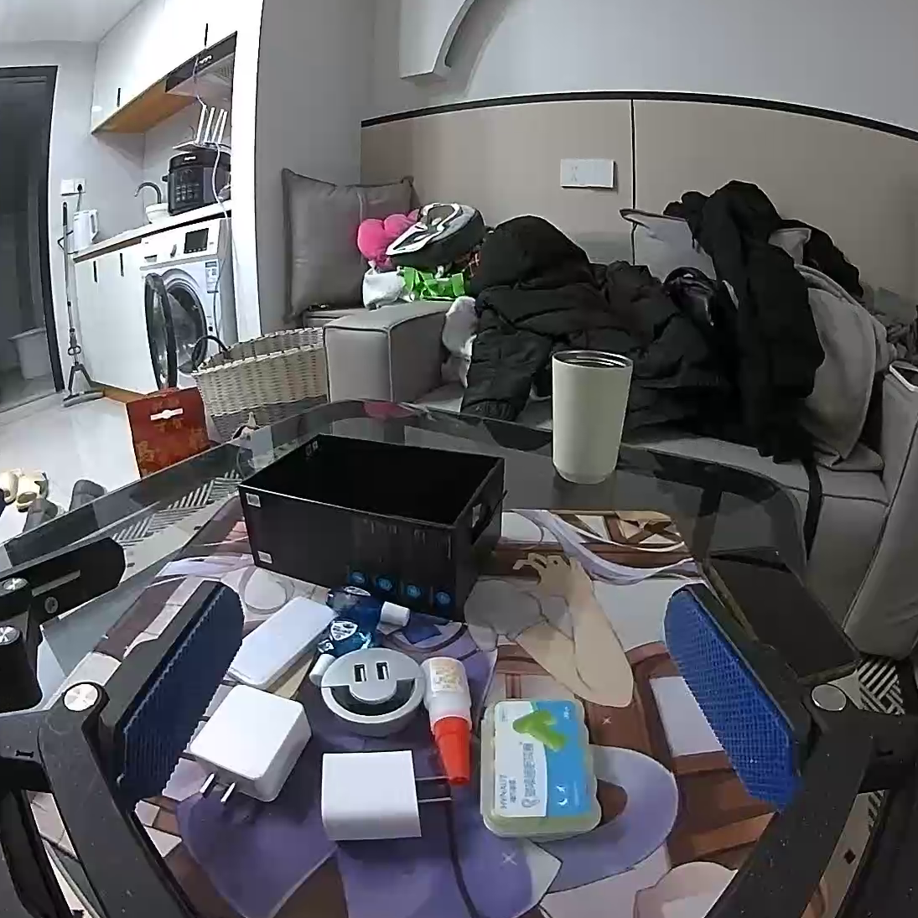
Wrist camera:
If a second camera were placed far out along the first camera's view direction, facing back at it, which object would it see as more distant, the cream tumbler or the dark phone? The dark phone.
If the smaller white charger at (370, 796) were moved halfway toward the cream tumbler, would it then be right of the cream tumbler in the camera's view? No.
If the camera moved only as far as the dark phone is away, would it still fall short of the smaller white charger at (370, 796)? No.
Moving the dark phone away from the photo's centre by pulling: which side is the puller on, right or left? Right.
To check whether a tray fits between them, you run a ruler from the cream tumbler toward the white plug charger at (251, 741). Which way in the picture does it point, right or left? Left.
Would shoving the dark phone rightward bring it closer to the middle of the picture? No.
